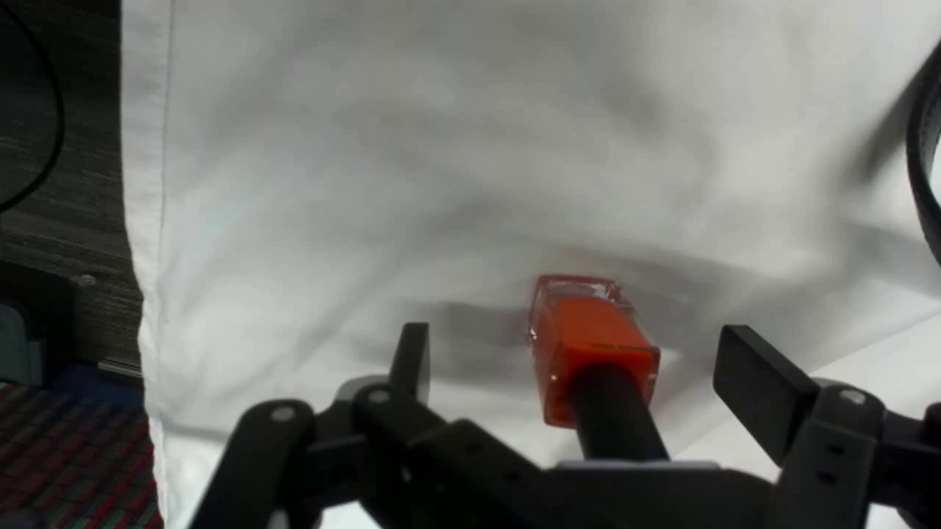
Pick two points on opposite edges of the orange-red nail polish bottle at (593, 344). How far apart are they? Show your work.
Real span ≈ 3.2 cm
Opposite edges: (532, 356), (644, 335)
Span in pixels = sqrt((644 - 532)^2 + (356 - 335)^2) = 114 px
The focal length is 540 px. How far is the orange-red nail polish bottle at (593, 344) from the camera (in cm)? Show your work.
Depth = focal length * real span / span in pixels = 540 * 3.2 / 114 = 15.2 cm
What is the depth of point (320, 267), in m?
0.17
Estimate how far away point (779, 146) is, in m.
0.15
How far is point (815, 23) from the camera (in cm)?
14.1
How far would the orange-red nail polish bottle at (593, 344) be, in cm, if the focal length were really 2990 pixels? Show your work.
Depth = focal length * real span / span in pixels = 2990 * 3.2 / 114 = 83.9 cm
